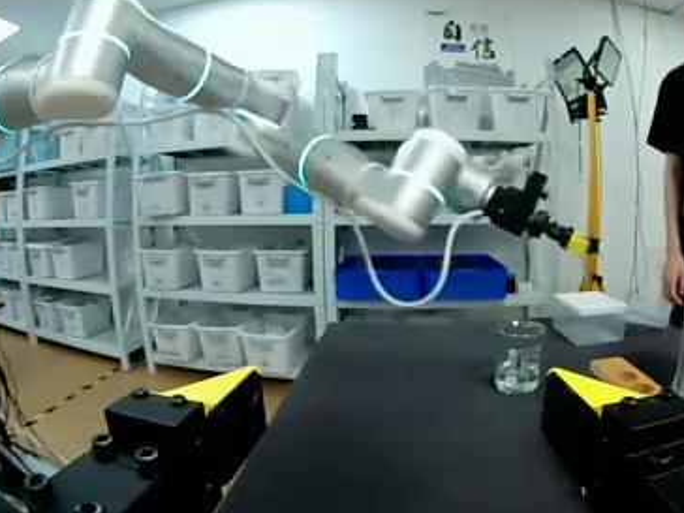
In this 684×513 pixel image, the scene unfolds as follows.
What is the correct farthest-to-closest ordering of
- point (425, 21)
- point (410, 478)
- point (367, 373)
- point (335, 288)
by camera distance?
point (425, 21) → point (335, 288) → point (367, 373) → point (410, 478)

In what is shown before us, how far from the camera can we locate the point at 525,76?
7.164 feet

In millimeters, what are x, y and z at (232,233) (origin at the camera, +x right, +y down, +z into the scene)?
(-731, -142, 2558)

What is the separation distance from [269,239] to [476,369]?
6.889 ft

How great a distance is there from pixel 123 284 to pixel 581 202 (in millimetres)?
3043

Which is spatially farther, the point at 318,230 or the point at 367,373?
the point at 318,230

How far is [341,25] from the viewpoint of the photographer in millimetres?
2349

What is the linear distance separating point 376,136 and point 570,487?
5.955 feet

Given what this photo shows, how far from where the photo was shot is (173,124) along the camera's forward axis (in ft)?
6.885

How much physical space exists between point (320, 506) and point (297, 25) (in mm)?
2785

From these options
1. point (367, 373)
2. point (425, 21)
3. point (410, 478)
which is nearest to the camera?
point (410, 478)

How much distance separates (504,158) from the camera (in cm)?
169.7

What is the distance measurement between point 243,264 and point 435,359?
1.695 meters

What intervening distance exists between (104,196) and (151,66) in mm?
2139

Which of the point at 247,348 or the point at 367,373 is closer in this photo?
the point at 367,373

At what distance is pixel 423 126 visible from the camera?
1.997 m

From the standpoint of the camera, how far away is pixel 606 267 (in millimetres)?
2204

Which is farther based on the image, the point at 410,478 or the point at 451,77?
the point at 451,77

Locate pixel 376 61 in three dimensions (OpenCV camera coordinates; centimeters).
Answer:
(19.2, -125.7, 233.6)

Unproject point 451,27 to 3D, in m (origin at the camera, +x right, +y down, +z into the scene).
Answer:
(0.678, -1.513, 2.227)

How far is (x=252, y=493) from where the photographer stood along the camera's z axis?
29.1 cm

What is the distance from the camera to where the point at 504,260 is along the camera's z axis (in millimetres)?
2361

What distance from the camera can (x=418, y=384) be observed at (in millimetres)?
506
